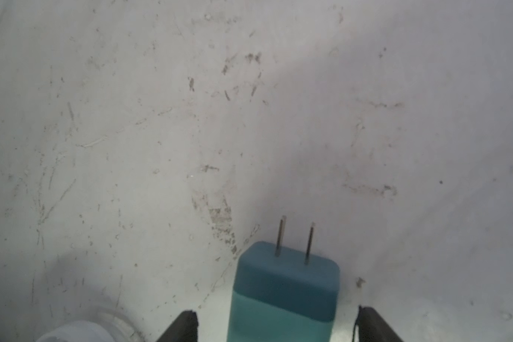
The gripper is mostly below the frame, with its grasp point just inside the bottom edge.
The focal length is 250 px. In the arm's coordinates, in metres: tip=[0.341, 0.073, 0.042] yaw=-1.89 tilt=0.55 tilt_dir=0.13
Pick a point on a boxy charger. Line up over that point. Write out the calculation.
Boxy charger: at (282, 325)
Spot straight below the gripper: (277, 321)
Error right in the picture ≈ 0.002 m
Error up in the picture ≈ -0.002 m
Picture right, in the arm's axes = (cos(yaw), sin(yaw)) = (cos(-1.89), sin(-1.89)) = (-0.314, -0.949)
Picture up, in the arm's axes = (-sin(yaw), cos(yaw)) = (0.949, -0.314)
Move = error right × picture right + error up × picture up = 0.002 × (-0.314, -0.949) + (-0.002) × (0.949, -0.314) = (-0.003, -0.001) m
New position = tip + move = (0.341, 0.073) + (-0.003, -0.001) = (0.338, 0.072) m
Length of the move = √((-0.003)² + (-0.001)²) = 0.003 m
Lined up to begin with (within 0.02 m)? 0.003 < 0.02, so yes
